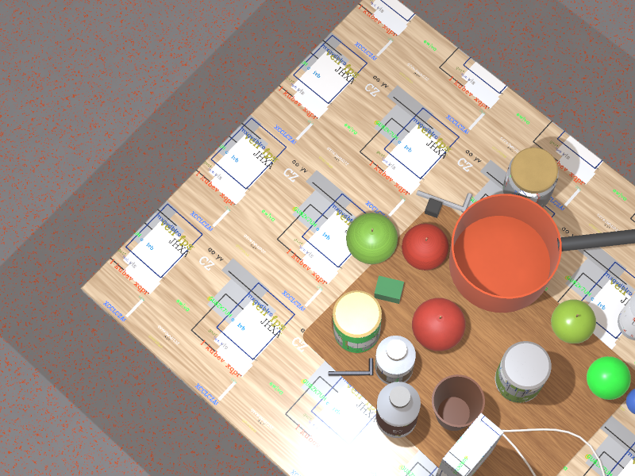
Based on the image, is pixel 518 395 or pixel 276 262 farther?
pixel 276 262

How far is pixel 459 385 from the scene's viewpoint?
2.11 meters

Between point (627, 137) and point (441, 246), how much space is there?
0.95 m

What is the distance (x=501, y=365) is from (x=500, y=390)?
85 mm

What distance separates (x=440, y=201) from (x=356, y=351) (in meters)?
0.29

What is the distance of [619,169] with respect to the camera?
294.9 centimetres

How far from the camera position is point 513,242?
223.8cm

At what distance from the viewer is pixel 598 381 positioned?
2111mm

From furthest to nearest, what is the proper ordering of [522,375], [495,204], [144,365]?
1. [144,365]
2. [495,204]
3. [522,375]

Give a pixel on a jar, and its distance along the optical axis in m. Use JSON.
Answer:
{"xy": [532, 175], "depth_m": 2.173}

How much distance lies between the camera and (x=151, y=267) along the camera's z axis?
2247mm

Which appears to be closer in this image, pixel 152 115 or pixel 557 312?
pixel 557 312

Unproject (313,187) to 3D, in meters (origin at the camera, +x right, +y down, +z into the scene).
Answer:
(-0.007, -0.083, 2.282)

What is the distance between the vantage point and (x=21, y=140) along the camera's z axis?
3.00 metres

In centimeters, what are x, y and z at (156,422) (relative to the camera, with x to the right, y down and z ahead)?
(-32.5, 37.3, 280.7)

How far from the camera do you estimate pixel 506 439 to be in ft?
7.03

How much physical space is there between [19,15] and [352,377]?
1.36 metres

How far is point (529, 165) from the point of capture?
217.8 cm
